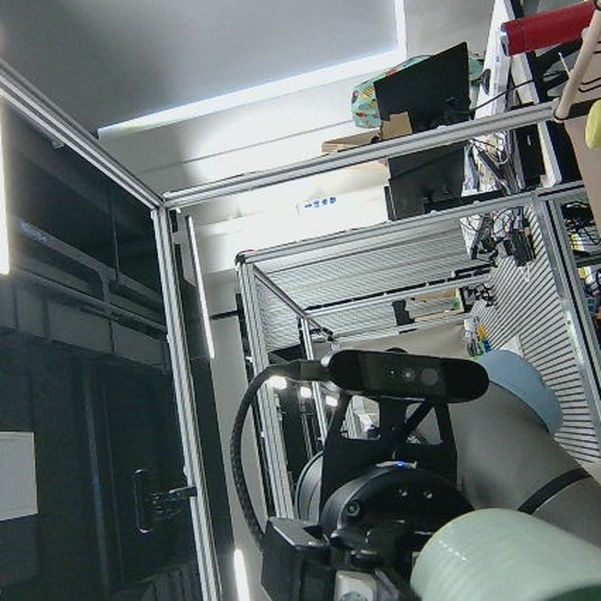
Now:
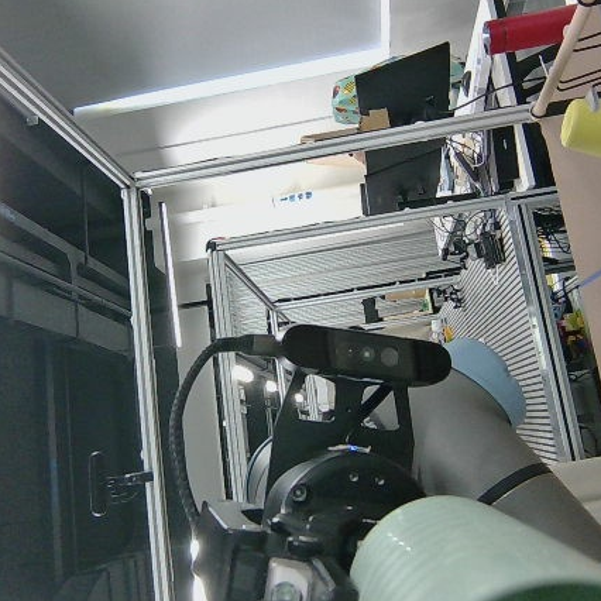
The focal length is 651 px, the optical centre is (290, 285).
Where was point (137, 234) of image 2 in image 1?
[168, 252]
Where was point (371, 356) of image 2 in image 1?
[412, 376]
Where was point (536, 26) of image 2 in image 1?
[554, 24]
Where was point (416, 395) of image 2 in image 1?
[456, 410]
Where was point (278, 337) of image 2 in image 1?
[323, 363]
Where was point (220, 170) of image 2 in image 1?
[247, 185]
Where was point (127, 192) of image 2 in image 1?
[157, 213]
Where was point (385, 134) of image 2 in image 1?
[408, 140]
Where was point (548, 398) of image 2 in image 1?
[587, 394]
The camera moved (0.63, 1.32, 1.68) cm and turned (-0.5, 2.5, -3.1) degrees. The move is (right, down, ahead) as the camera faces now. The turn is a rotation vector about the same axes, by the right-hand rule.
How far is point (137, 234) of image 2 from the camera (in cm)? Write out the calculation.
In image 1: (168, 252)
Lens distortion: small
Corrected for the turn = (168, 252) rotated by (0.5, -2.5, 3.1) degrees = (140, 239)
Disparity in y = 239 − 234 = 5 px, too small to triangulate
Depth by eye ≈ 150.6 cm
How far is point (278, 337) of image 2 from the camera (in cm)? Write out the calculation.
In image 1: (323, 363)
Lens distortion: small
Corrected for the turn = (323, 363) rotated by (0.5, -2.5, 3.1) degrees = (290, 358)
Disparity in y = 358 − 337 = 21 px
Pixels from centre = 358 − 285 = 73 px
Depth = (focal length × move down − pixels from centre × move ahead) ÷ disparity = (651 × 1.32 − 73 × 1.68) ÷ 21 = (859.32 − 122.64) ÷ 21 = 736.68 ÷ 21 = 35.1 cm
